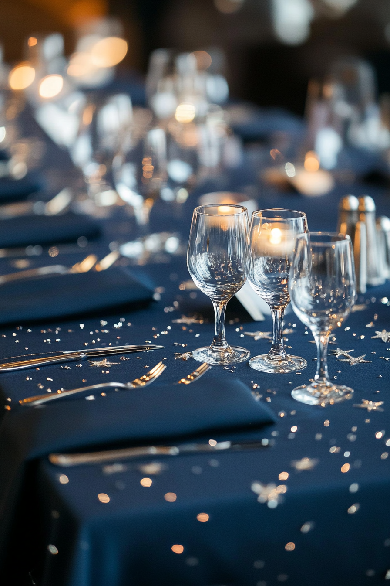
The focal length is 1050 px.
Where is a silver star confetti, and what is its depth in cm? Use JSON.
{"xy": [269, 492], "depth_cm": 89.4}
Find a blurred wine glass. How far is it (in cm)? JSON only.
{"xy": [101, 143], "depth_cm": 186.8}
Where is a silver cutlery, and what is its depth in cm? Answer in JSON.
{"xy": [152, 451], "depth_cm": 94.3}
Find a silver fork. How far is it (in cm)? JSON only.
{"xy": [100, 386], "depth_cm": 104.7}
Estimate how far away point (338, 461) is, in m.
0.936
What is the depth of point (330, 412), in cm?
102.7
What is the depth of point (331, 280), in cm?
102.1
